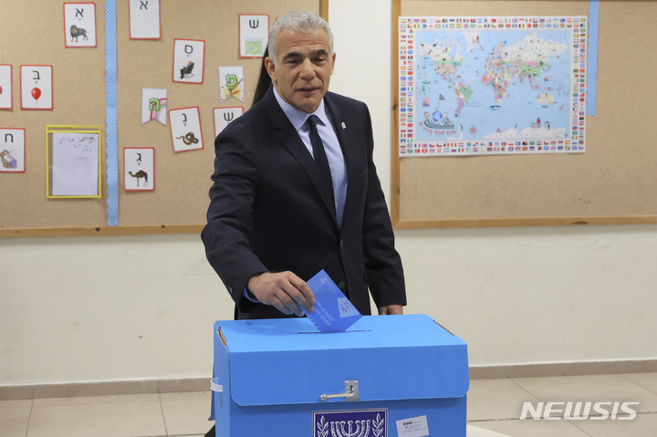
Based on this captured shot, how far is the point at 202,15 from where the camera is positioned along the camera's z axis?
3000 mm

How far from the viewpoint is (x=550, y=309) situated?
340 cm

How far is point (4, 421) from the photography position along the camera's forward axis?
9.27 feet

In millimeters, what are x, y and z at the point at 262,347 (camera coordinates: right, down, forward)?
(-103, 200, 1007)

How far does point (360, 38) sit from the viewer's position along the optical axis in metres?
3.11

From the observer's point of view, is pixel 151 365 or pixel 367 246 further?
pixel 151 365

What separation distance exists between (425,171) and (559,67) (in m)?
0.85

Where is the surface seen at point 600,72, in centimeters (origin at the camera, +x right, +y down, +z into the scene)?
(137, -73, 326)

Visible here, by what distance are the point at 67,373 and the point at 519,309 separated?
2.28 metres

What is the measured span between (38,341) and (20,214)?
24.0 inches

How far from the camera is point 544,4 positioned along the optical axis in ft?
10.5

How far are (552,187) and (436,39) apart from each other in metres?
0.95

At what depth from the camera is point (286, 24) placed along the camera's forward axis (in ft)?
4.55

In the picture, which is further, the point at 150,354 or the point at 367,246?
the point at 150,354

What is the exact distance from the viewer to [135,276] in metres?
3.10

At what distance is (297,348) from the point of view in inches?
39.6

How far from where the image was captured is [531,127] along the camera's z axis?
3250mm

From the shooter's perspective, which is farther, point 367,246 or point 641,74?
point 641,74

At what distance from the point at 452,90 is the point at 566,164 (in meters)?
0.71

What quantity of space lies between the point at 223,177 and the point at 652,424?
7.74 feet

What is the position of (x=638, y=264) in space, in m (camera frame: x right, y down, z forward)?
(1.65, 0.24, 3.45)
